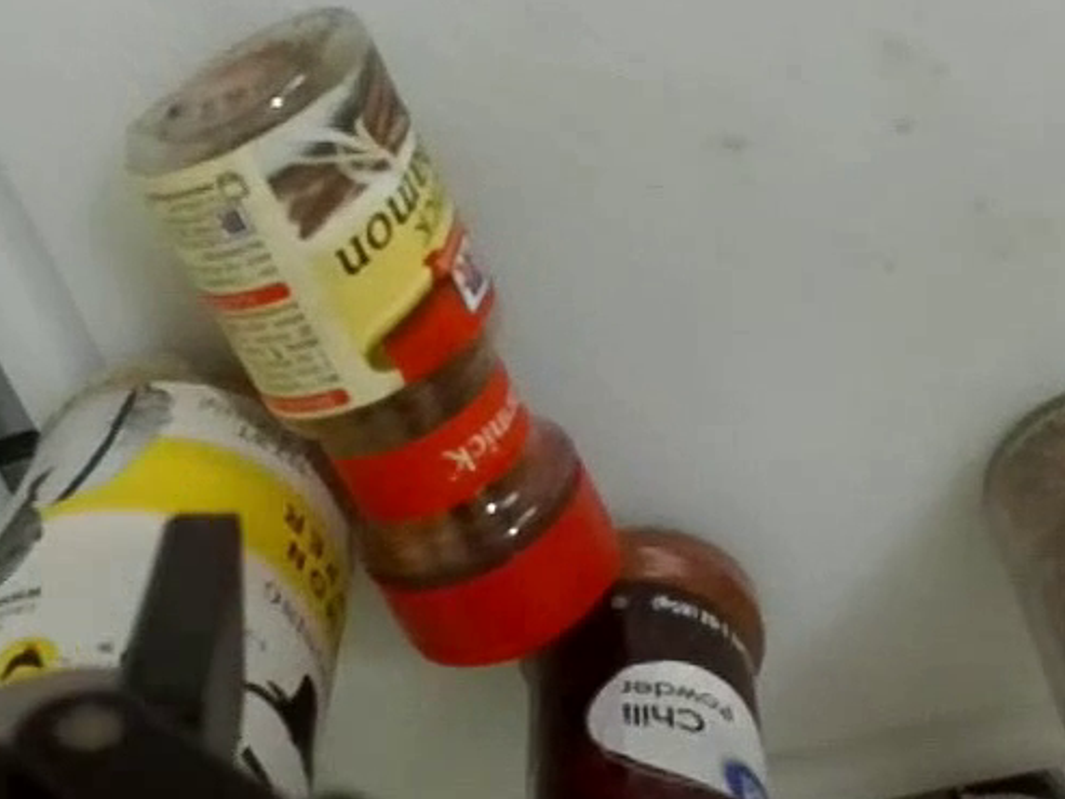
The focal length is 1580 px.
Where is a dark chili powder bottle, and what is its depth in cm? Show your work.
Pixel: (644, 746)
Edge pixels: (531, 736), (755, 721)
Span in the image = √((755 − 531)² + (736 − 721)²) = 225 px
Actual span ≈ 3.9 cm
Distance = focal length × actual span / span in the image = 1580 × 3.9 / 225 = 27.4 cm
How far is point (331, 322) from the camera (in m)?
0.242
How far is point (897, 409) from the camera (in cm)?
29.3
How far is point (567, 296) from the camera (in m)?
0.288
